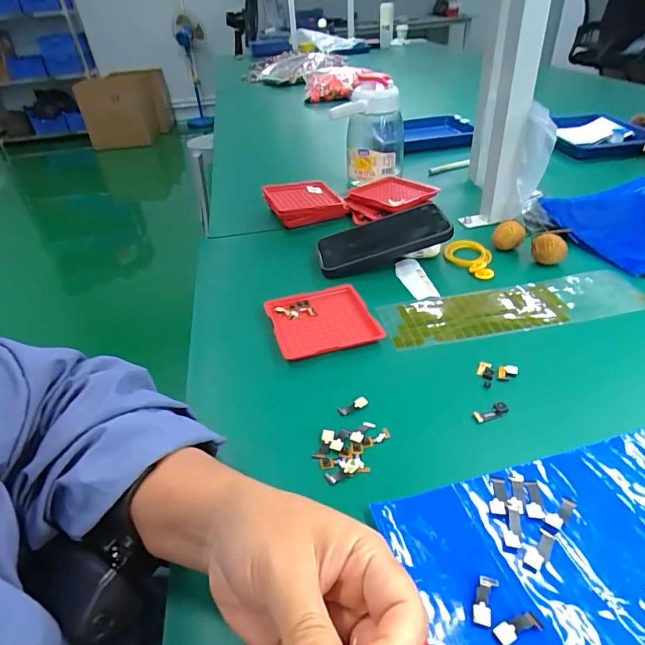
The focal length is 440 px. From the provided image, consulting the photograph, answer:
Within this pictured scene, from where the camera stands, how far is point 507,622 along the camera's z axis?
0.23 metres

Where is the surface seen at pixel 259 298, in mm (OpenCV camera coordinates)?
(-69, -26, 477)

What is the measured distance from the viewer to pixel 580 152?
0.74 meters

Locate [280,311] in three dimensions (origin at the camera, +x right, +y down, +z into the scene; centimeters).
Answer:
(-4.4, -1.2, 46.3)

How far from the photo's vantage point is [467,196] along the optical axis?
0.68 m

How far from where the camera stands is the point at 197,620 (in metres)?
0.24

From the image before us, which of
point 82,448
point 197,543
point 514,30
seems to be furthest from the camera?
point 514,30

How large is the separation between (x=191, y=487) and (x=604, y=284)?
459mm

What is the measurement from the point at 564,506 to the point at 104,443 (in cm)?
28.3

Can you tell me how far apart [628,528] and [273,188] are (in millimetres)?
577

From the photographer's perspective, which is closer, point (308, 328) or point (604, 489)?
point (604, 489)

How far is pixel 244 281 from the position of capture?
523mm

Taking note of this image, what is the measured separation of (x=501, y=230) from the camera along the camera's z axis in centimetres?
52.9

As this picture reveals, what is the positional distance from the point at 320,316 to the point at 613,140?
2.336 feet

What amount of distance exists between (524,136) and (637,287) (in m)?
0.21

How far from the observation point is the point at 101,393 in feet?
0.88

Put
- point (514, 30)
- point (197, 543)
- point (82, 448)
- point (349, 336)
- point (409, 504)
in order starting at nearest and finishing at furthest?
point (197, 543) → point (82, 448) → point (409, 504) → point (349, 336) → point (514, 30)

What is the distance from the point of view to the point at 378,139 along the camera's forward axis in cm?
77.0

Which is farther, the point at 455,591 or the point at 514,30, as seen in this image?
the point at 514,30

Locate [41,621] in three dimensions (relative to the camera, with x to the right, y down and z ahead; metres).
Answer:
(-0.132, 0.141, 0.206)

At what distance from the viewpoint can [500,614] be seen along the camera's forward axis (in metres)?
0.23

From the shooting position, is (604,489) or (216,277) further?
(216,277)

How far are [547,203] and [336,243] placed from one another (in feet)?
0.93
